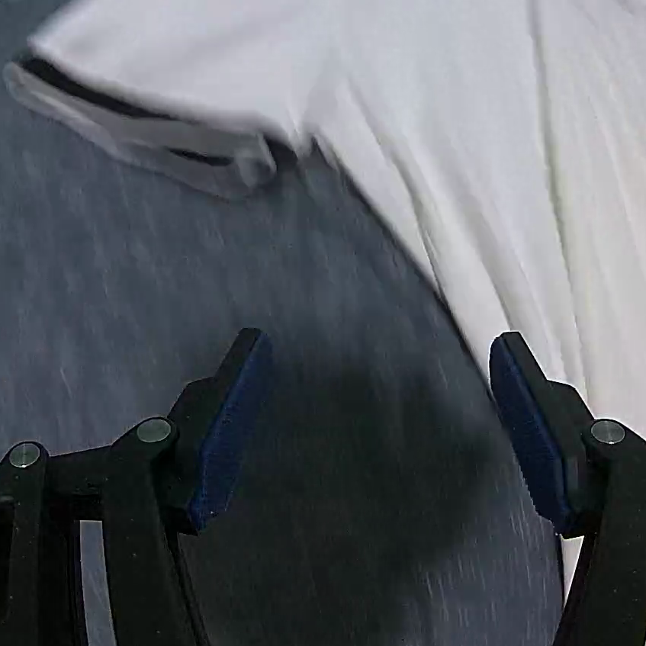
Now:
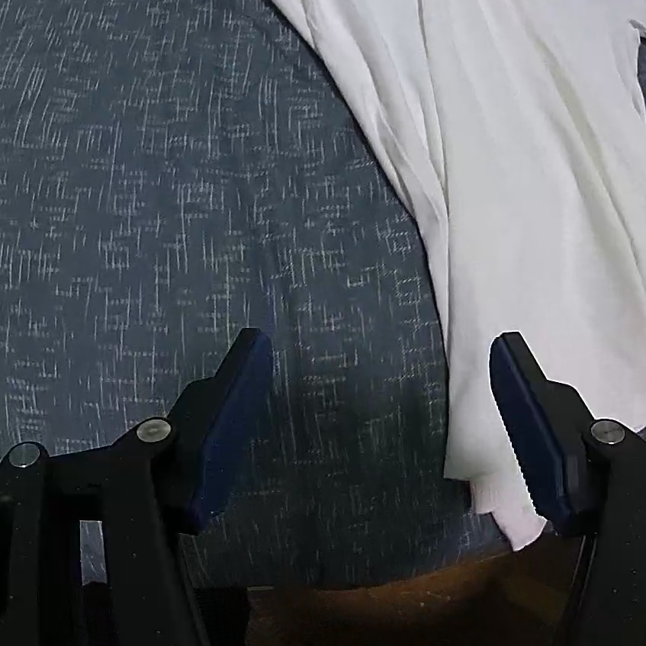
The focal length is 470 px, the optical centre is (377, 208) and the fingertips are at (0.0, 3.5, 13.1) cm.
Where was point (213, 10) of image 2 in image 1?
[295, 230]
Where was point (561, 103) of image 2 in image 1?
out of view
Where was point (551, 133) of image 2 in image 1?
out of view
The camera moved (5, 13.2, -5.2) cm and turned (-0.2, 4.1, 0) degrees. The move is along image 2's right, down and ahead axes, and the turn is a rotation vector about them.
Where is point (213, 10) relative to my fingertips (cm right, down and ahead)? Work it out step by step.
Match in image 1: (295, 230)
Lens distortion: too large to triangulate
Depth ≈ 25.8 cm
Right of the camera ≈ -10.1 cm
Down from the camera ≈ -12.2 cm
From the fingertips = (right, down, depth) - fingertips = (-10.1, -12.2, 25.8) - (0.0, 3.5, 13.1) = (-10.1, -15.7, 12.7) cm
Between the fingers? no
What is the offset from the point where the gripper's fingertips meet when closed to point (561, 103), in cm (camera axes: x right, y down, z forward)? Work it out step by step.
Match in image 1: out of view, so can't triangulate
Depth ≈ 29.8 cm
Right of the camera ≈ 12.6 cm
Down from the camera ≈ -7.2 cm
From the fingertips = (right, down, depth) - fingertips = (12.6, -7.2, 29.8) - (0.0, 3.5, 13.1) = (12.6, -10.7, 16.7) cm
Between the fingers? no
